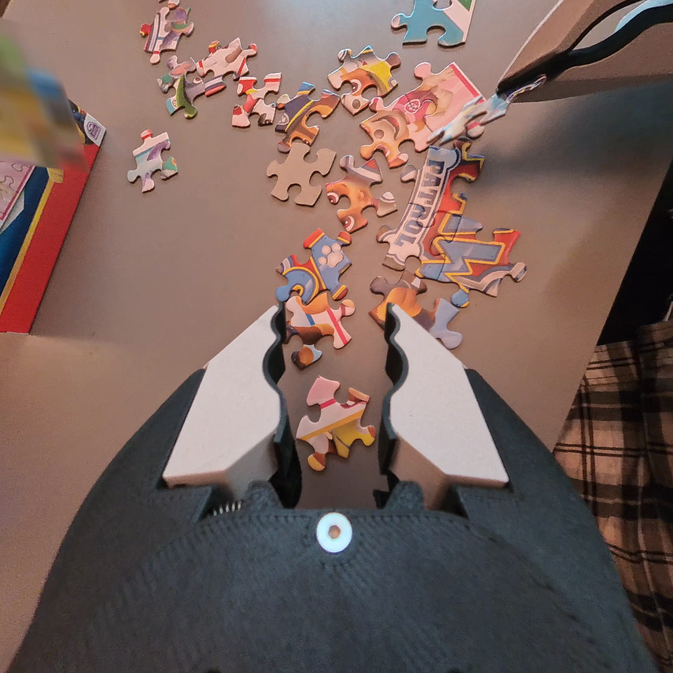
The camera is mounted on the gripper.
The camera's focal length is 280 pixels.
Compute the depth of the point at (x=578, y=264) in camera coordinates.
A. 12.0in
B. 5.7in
B
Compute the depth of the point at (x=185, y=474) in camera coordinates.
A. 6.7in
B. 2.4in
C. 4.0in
B
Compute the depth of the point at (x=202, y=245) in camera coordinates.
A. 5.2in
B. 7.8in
B
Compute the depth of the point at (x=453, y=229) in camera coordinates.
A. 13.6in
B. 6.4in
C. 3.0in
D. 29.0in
B
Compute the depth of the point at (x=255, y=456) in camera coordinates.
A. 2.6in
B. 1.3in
A
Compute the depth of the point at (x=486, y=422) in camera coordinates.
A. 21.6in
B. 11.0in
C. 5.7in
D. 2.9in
D
